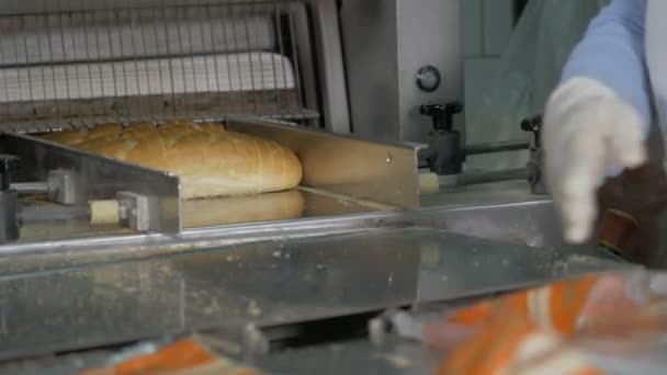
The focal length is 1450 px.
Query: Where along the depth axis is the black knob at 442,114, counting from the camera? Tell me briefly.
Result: 5.5 feet or so.
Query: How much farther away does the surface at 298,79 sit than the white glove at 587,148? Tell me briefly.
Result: 2.2 feet, approximately.
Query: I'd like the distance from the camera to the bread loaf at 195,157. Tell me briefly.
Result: It's about 5.5 feet away.
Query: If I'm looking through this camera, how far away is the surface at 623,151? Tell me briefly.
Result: Looks like 3.9 feet.
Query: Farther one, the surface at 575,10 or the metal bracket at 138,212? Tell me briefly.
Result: The surface at 575,10 is the farther one.
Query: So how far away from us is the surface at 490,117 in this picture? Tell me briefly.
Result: About 5.8 feet.
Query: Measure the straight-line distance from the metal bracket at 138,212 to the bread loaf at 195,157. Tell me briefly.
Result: 0.9 feet or so.
